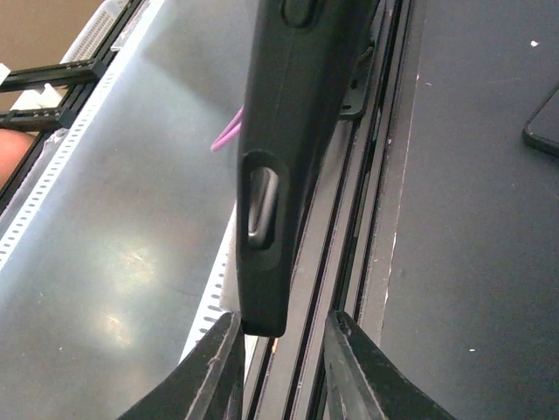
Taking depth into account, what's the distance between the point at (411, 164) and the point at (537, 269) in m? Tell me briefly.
About 0.134 metres apart.
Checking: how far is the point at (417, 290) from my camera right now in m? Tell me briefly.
Roughly 0.277 metres.
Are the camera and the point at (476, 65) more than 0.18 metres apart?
yes
